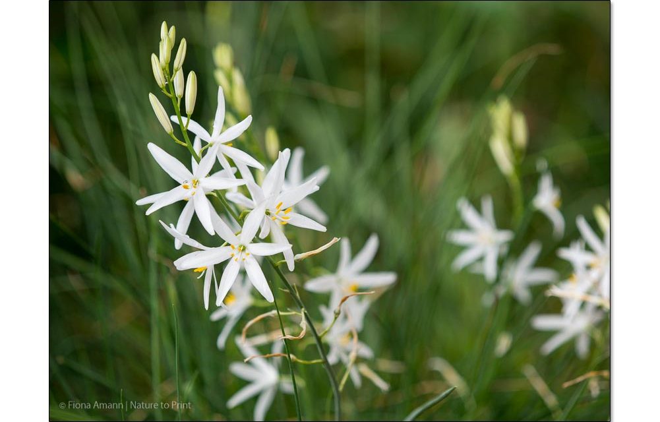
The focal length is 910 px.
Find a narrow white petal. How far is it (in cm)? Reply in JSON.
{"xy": [169, 163], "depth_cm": 30.5}
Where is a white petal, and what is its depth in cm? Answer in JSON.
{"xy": [203, 258], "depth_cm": 30.4}
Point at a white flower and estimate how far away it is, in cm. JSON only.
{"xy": [231, 253], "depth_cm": 30.8}
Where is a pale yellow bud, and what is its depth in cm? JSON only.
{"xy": [240, 93], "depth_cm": 38.3}
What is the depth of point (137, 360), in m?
0.484
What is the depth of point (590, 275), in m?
0.415
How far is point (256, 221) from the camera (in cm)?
30.1
